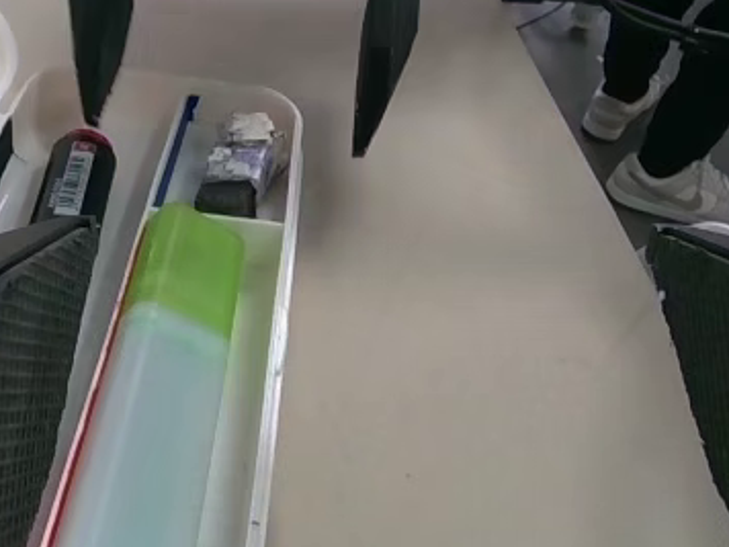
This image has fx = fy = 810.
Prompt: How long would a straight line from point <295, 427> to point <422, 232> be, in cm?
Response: 7.6 cm

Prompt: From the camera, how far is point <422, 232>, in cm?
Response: 23.7 cm

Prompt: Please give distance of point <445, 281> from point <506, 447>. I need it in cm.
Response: 5.2 cm

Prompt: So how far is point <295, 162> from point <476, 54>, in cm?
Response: 11.2 cm

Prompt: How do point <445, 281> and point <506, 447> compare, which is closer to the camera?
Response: point <506, 447>

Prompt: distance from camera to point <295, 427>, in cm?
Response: 18.6 cm

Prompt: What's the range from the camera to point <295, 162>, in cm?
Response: 23.3 cm

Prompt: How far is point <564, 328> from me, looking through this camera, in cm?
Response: 21.9 cm

